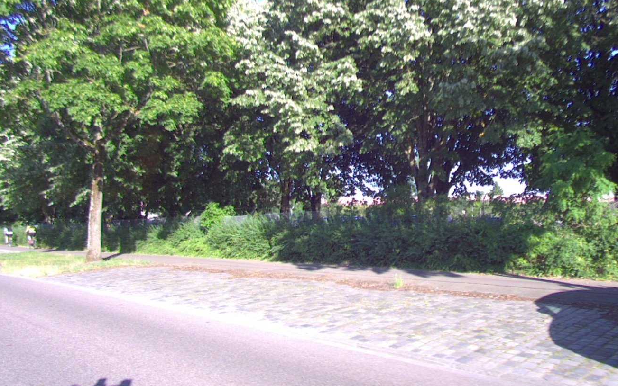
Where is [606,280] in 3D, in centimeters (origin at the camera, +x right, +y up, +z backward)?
(672, -192, -1001)

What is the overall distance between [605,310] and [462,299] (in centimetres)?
265

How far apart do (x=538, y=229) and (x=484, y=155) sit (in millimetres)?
13892

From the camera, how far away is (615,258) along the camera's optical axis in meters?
10.2

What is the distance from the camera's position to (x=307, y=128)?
15.8m

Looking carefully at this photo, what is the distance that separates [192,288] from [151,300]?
1.79 metres

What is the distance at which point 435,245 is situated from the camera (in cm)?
1313

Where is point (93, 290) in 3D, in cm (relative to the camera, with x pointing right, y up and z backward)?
(-603, -269, -1387)

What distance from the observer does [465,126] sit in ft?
62.6

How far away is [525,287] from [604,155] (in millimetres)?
4284

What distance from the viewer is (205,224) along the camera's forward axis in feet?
81.4

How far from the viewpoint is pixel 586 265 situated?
10617 mm

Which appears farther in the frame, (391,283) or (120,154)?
(120,154)

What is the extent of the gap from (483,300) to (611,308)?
7.52ft

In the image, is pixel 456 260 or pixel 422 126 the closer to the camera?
pixel 456 260

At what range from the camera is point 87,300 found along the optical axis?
460 inches

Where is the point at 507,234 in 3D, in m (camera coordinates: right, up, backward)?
(5.41, -1.09, -12.40)

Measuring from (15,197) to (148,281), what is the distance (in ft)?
92.9

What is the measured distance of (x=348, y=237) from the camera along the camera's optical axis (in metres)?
16.0

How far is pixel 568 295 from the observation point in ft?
28.9

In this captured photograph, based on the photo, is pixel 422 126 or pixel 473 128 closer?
pixel 422 126

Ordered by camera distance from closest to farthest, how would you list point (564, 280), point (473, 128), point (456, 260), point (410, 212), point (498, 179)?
point (564, 280) → point (456, 260) → point (410, 212) → point (473, 128) → point (498, 179)

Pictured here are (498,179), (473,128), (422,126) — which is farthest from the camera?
(498,179)
